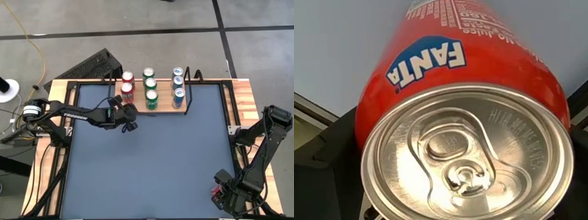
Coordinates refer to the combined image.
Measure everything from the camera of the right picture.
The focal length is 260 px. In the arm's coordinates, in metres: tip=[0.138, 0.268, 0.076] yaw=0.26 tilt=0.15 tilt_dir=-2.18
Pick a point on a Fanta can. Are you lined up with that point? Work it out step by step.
Fanta can: at (463, 124)
Where the gripper would land: (455, 120)
Error right in the picture ≈ 0.002 m
Error up in the picture ≈ 0.025 m
Picture right, in the arm's axes = (cos(yaw), sin(yaw)) = (cos(0.26), sin(0.26)) = (0.966, 0.257)
Picture up, in the arm's axes = (-sin(yaw), cos(yaw)) = (-0.257, 0.966)
Move = error right × picture right + error up × picture up = 0.002 × (0.966, 0.257) + 0.025 × (-0.257, 0.966) = (-0.004, 0.025) m
Goal = tip + move = (0.138, 0.268) + (-0.004, 0.025) = (0.134, 0.293) m
Distance to move = √((-0.004)² + 0.025²) = 0.025 m
Lined up (within 0.02 m)? 0.025 ≥ 0.02, so no
